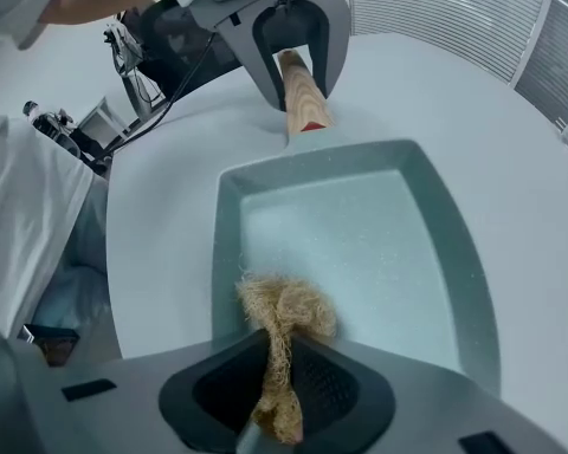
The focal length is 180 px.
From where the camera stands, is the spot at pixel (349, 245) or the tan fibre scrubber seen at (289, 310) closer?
The tan fibre scrubber seen at (289, 310), I think.
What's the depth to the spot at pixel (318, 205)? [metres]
That's 0.142 metres.
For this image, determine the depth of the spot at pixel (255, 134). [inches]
Depth: 8.1 inches.
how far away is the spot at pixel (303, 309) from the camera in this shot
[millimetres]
That's 100 millimetres.
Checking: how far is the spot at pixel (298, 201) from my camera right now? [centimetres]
14.6 centimetres from the camera.
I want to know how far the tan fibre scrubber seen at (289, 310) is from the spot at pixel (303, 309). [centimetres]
About 0.9 centimetres.
